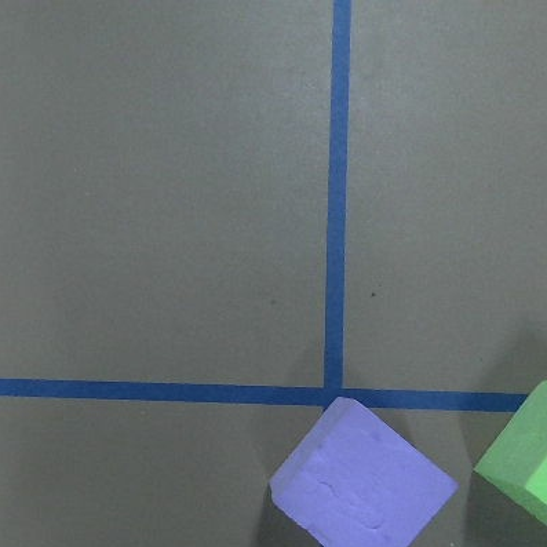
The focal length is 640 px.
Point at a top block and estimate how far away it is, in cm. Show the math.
Pixel: (356, 485)
Opposite edges: (316, 538), (400, 438)
Apparent size = √((400 - 316)² + (538 - 438)²) = 131 px
True size ≈ 5.9 cm
Distance = focal length × true size / apparent size = 640 × 5.9 / 131 = 28.8 cm
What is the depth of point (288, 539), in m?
0.345
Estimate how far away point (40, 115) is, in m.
0.374
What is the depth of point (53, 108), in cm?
37.4
